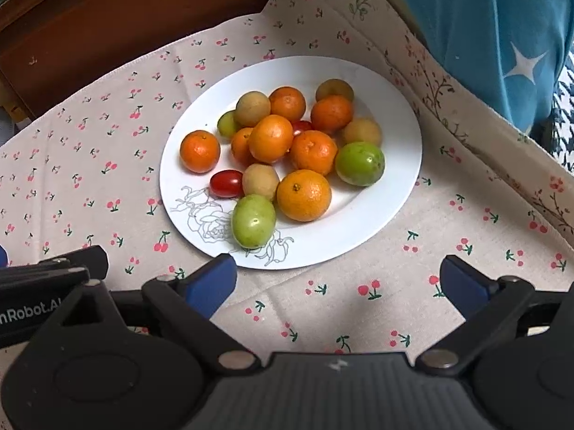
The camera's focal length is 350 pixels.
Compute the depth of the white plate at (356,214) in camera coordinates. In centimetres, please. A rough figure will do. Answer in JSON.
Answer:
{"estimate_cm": 22}
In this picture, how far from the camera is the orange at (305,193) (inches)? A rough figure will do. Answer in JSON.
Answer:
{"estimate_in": 8}
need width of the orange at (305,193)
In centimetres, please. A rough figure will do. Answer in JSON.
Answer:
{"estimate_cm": 3}
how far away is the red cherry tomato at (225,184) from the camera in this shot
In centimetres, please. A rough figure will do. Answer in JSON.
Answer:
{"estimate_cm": 23}
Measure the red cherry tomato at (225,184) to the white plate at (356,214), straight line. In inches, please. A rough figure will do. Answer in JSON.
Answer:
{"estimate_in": 4}
